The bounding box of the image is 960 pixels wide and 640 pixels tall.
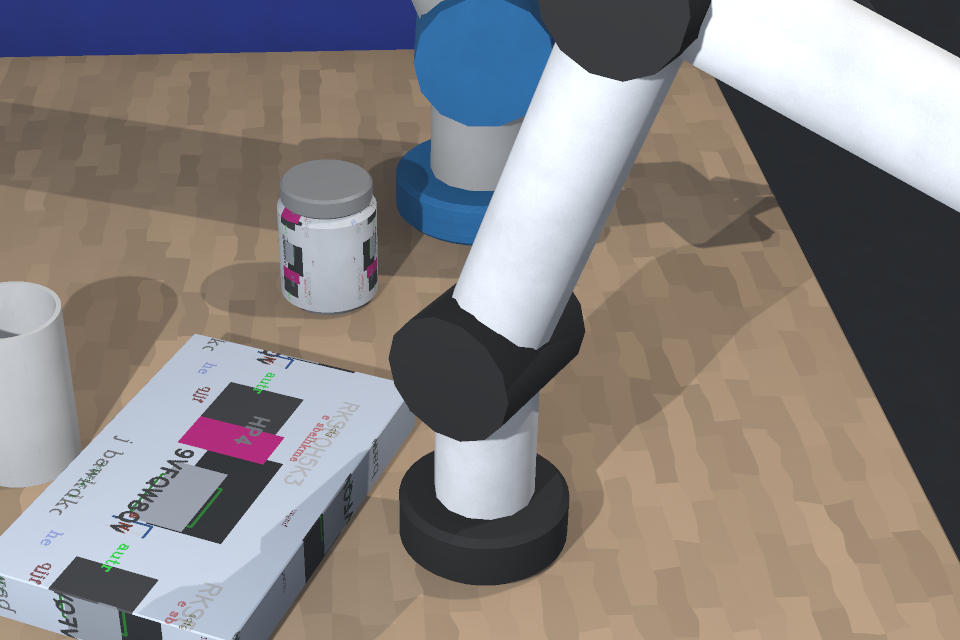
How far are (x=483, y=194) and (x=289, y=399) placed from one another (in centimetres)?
29.7

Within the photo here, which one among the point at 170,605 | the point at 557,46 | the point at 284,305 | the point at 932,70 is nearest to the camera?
the point at 932,70

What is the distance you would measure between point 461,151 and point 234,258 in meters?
0.19

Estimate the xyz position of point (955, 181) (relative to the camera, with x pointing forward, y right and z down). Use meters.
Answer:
(0.694, 0.203, -0.059)

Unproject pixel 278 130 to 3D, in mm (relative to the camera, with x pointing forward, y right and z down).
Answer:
(1412, -175, -165)

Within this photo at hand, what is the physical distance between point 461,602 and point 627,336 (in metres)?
0.30

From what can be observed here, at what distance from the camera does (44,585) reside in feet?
2.87

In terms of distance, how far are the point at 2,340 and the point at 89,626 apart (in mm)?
178

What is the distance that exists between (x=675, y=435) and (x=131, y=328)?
39.1 cm

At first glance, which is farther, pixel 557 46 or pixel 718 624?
pixel 718 624

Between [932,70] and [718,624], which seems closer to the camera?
[932,70]

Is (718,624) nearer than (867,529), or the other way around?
(718,624)

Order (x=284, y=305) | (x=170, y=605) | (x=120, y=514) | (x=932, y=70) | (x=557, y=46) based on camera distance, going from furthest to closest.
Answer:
(x=284, y=305)
(x=120, y=514)
(x=170, y=605)
(x=557, y=46)
(x=932, y=70)

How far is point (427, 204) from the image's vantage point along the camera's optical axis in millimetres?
1244

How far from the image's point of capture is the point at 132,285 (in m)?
1.20

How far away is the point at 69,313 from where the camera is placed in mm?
1161

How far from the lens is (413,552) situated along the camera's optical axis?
0.94 metres

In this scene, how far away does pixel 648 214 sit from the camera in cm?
130.0

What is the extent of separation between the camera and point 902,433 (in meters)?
2.58

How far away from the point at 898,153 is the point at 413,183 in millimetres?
611

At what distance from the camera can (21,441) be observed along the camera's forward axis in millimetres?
978

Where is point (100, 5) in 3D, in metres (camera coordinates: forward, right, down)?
(1.510, -0.353, -0.293)

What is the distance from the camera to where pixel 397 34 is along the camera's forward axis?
1.55 metres
